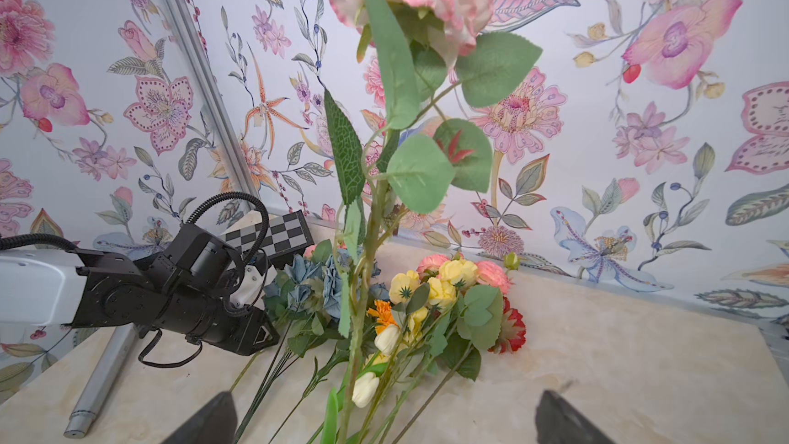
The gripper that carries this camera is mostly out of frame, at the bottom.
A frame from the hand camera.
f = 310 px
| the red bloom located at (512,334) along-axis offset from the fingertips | 12.3 inches |
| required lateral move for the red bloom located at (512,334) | right |
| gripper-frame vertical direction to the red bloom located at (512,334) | down |
